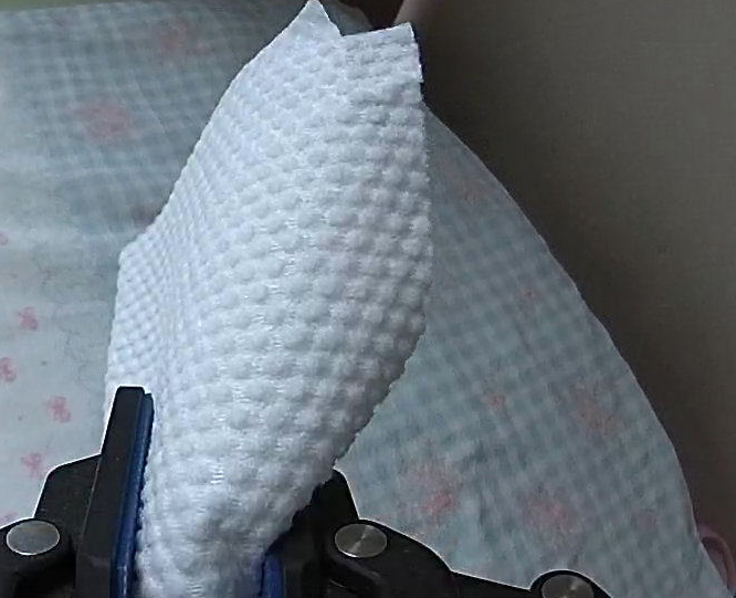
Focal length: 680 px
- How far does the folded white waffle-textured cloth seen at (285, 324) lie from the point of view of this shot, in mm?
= 90
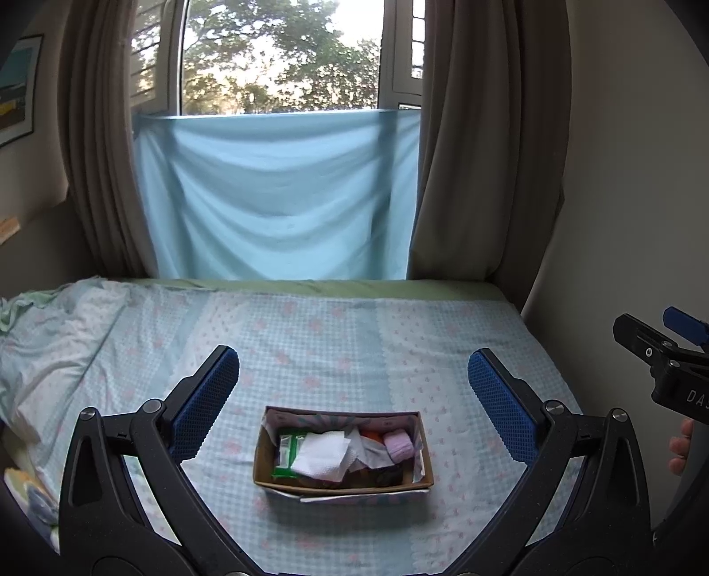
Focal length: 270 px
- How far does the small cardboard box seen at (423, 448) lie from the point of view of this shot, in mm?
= 429
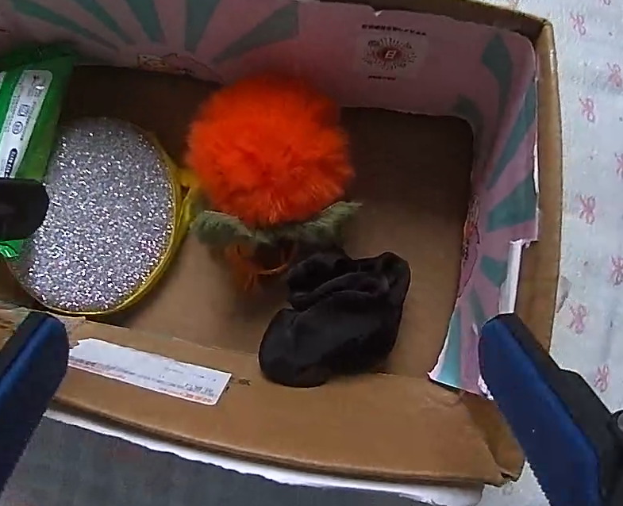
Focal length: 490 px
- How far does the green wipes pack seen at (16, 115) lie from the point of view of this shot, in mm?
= 212
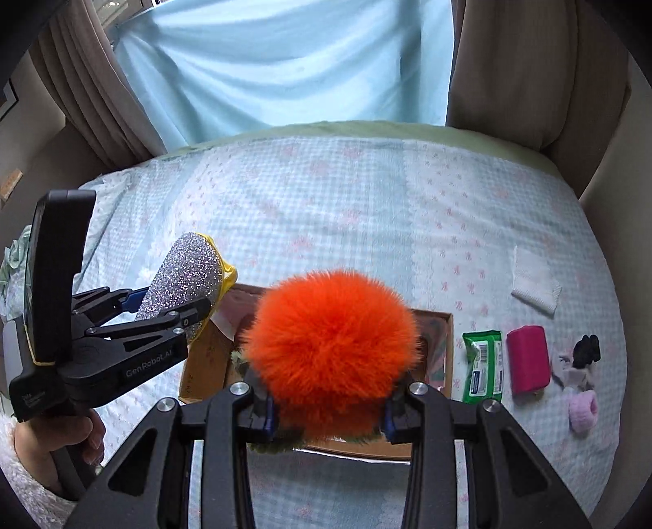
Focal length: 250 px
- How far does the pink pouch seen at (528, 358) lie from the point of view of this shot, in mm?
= 261
